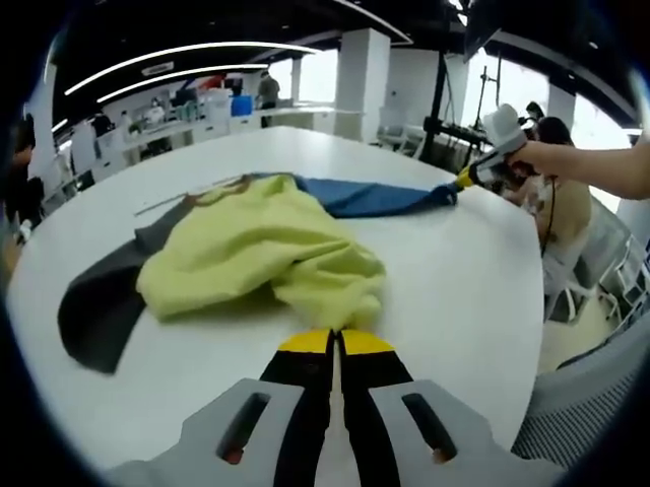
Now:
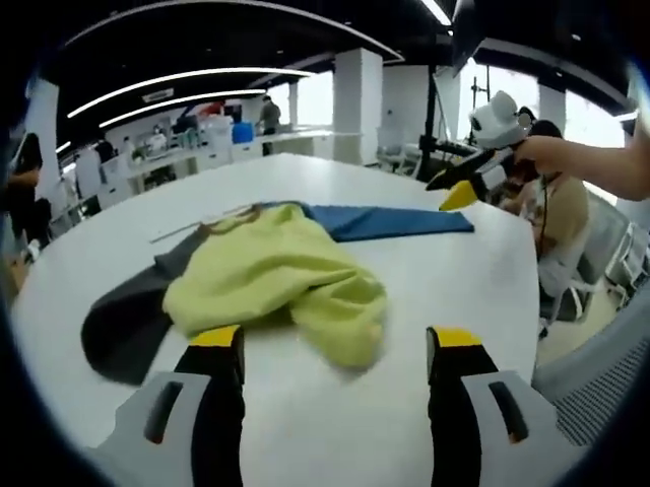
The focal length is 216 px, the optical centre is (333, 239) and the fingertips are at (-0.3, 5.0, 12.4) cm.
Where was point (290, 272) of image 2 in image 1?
[272, 246]
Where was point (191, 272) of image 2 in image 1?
[171, 245]
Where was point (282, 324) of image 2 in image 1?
[267, 304]
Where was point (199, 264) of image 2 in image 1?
[180, 237]
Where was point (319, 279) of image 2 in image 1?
[304, 253]
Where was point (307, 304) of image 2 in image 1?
[291, 281]
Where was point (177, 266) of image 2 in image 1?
[156, 240]
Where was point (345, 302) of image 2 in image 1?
[332, 277]
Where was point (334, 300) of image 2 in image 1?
[319, 275]
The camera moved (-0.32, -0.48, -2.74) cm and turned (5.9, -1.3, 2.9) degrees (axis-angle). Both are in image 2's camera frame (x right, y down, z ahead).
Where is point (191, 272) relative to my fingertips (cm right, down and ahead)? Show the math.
Match in image 1: (171, 245)
Lens distortion: too large to triangulate
Depth by eye ~ 24.7 cm
Right of the camera ~ -19.5 cm
Down from the camera ~ 4.5 cm
Offset = (right, down, depth) - fingertips = (-19.5, 4.5, 24.7) - (-0.3, 5.0, 12.4) = (-19.2, -0.5, 12.3) cm
Between the fingers? no
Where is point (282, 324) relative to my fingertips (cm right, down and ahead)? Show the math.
Match in image 1: (267, 304)
Lens distortion: too large to triangulate
Depth by eye ~ 19.5 cm
Right of the camera ~ -5.0 cm
Down from the camera ~ 8.2 cm
Offset = (right, down, depth) - fingertips = (-5.0, 8.2, 19.5) - (-0.3, 5.0, 12.4) = (-4.7, 3.2, 7.1) cm
Between the fingers? no
